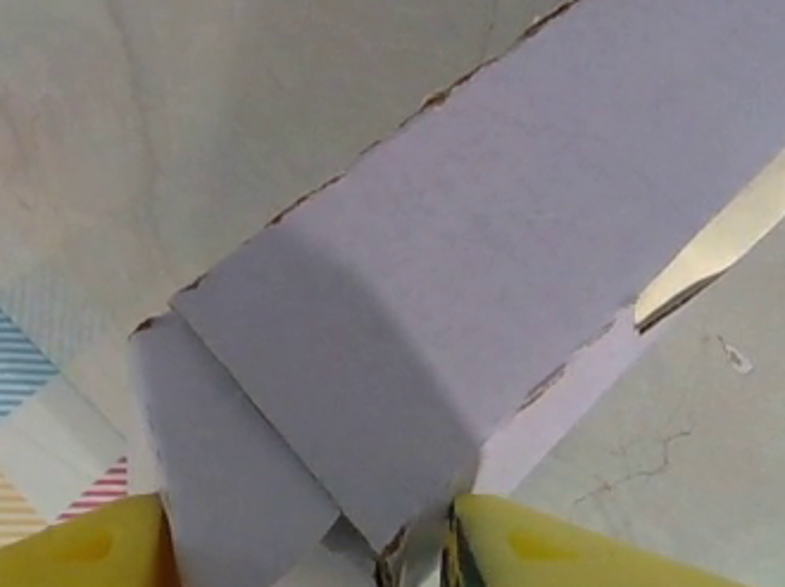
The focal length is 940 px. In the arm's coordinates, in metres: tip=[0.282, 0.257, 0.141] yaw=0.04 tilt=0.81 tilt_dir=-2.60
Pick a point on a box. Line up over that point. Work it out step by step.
Box: pixel (595, 167)
Where the gripper would land: (313, 545)
Error right in the picture ~ 0.000 m
Error up in the picture ~ 0.017 m
Picture right, in the arm's axes = (cos(yaw), sin(yaw)) = (cos(0.04), sin(0.04)) = (0.999, 0.040)
Picture up, in the arm's axes = (-sin(yaw), cos(yaw)) = (-0.040, 0.999)
Move = error right * picture right + error up * picture up = 0.000 * (0.999, 0.040) + 0.017 * (-0.040, 0.999) = (-0.001, 0.017) m
New position = tip + move = (0.282, 0.257) + (-0.001, 0.017) = (0.281, 0.274) m
Distance to move = sqrt((-0.001)**2 + 0.017**2) = 0.017 m
Lined up already (within 0.02 m)? 0.017 < 0.02, so yes
